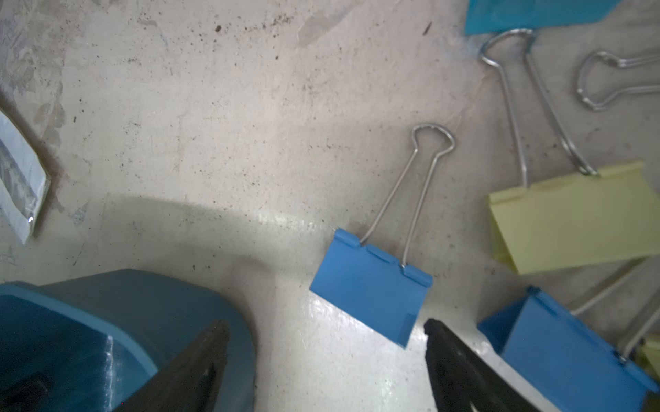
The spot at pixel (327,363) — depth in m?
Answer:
roughly 0.141 metres
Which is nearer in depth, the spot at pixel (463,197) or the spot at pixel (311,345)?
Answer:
the spot at pixel (463,197)
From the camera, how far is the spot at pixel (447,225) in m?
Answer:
roughly 0.119 metres
